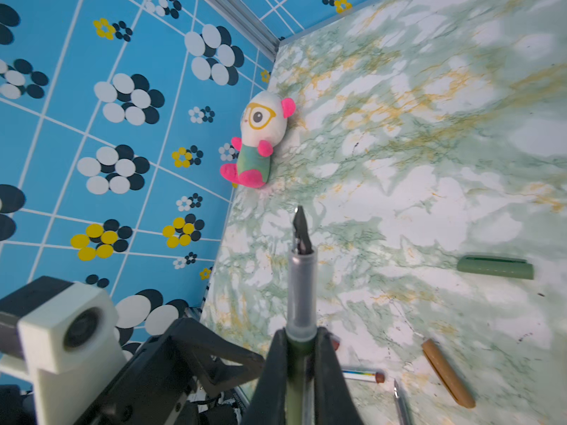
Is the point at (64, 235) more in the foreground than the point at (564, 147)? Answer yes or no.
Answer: no
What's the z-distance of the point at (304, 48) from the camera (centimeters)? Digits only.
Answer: 52.5
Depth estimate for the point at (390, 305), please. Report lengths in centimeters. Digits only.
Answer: 28.8
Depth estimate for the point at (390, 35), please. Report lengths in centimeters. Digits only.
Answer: 36.6
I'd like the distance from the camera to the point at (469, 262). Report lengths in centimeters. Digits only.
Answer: 23.1
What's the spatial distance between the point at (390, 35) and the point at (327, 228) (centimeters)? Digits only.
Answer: 30.8
